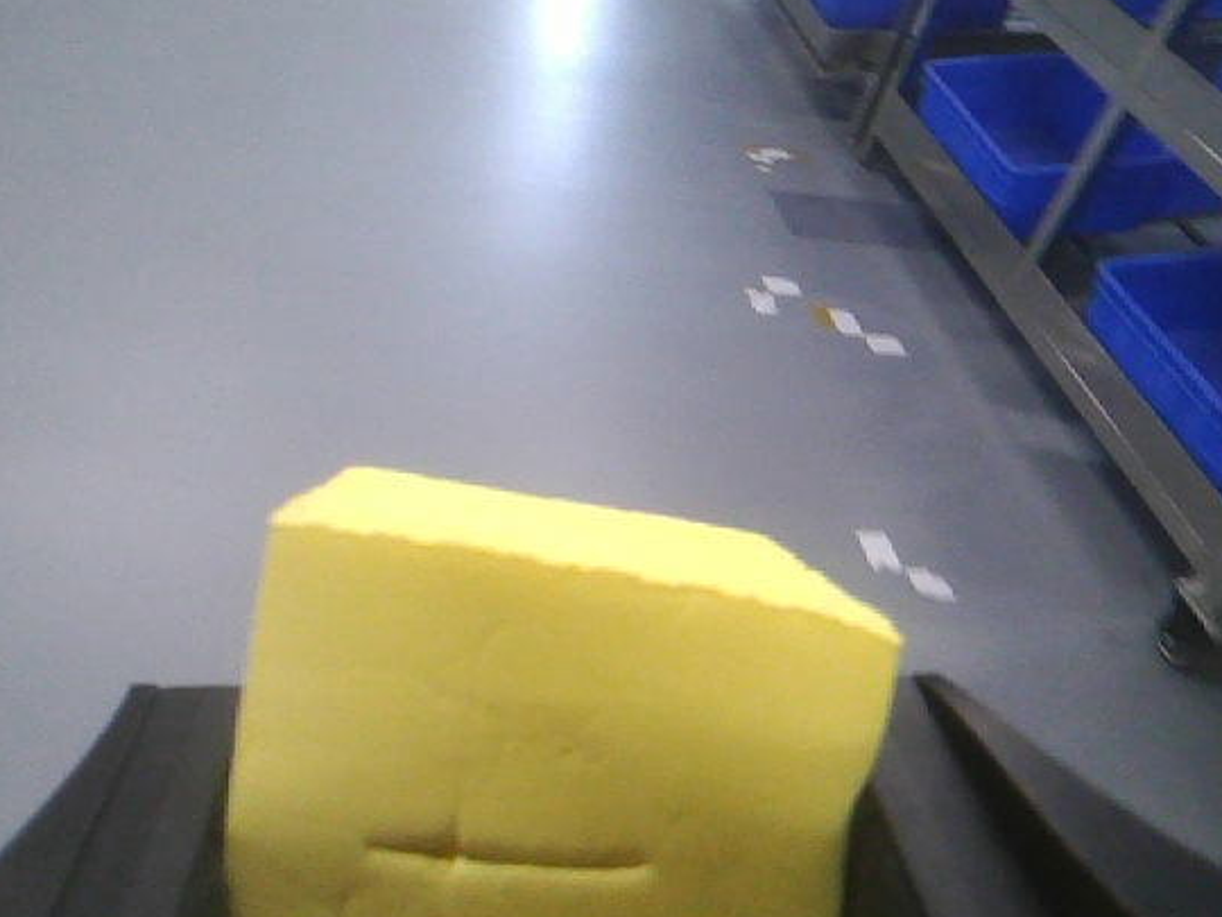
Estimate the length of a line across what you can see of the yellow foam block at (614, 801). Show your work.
True span: about 5.0 cm
Endpoints: (239, 739), (844, 840)
Apparent span = sqrt((844 - 239)^2 + (840 - 739)^2) = 613 px
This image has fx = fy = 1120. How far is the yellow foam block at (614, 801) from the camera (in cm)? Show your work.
Distance from the camera = focal length * true span / apparent span = 1120 * 5.0 / 613 = 9.1 cm
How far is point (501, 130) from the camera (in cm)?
234.4
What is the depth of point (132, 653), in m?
1.260
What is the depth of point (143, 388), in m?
1.577
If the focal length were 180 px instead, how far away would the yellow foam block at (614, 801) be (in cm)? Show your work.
Distance from the camera = focal length * true span / apparent span = 180 * 5.0 / 613 = 1.5 cm
